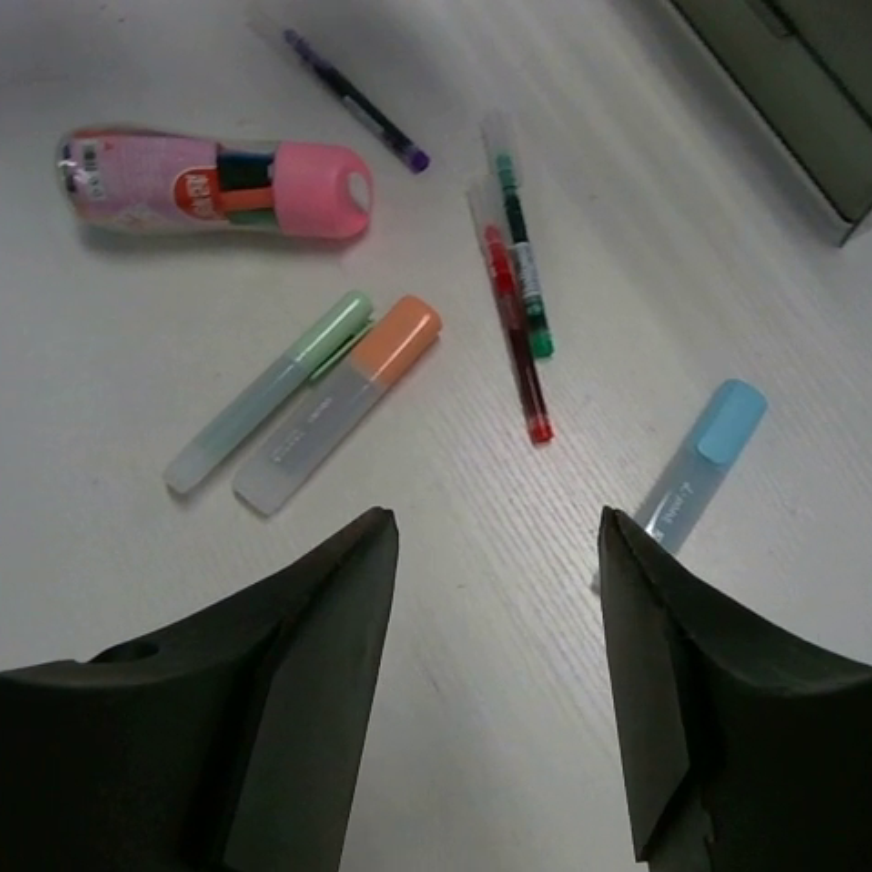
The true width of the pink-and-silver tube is four centimetres.
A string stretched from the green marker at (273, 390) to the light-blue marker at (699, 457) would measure nineteen centimetres.
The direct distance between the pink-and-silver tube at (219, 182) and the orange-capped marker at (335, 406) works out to eleven centimetres.
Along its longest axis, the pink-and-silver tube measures thirteen centimetres.
